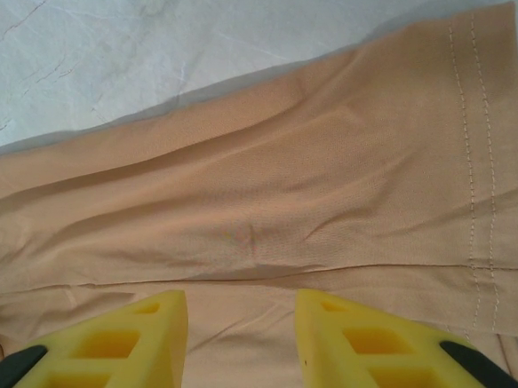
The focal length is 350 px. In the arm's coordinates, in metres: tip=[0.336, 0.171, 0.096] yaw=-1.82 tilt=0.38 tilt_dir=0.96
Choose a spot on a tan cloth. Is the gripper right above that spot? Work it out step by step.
Tan cloth: pixel (256, 202)
Going straight down, the gripper lands at: (301, 195)
Offset right in the picture ~ -0.023 m
Offset up in the picture ~ -0.008 m
Picture right, in the arm's axes = (cos(yaw), sin(yaw)) = (cos(-1.82), sin(-1.82)) = (-0.247, -0.969)
Picture up, in the arm's axes = (-sin(yaw), cos(yaw)) = (0.969, -0.247)
Move = offset right * picture right + offset up * picture up = -0.023 * (-0.247, -0.969) + (-0.008) * (0.969, -0.247) = (-0.002, 0.024) m
Goal = tip + move = (0.336, 0.171) + (-0.002, 0.024) = (0.334, 0.195) m
Length of the move = sqrt((-0.002)**2 + 0.024**2) = 0.024 m
Lined up (within 0.02 m)? 0.024 >= 0.02, so no
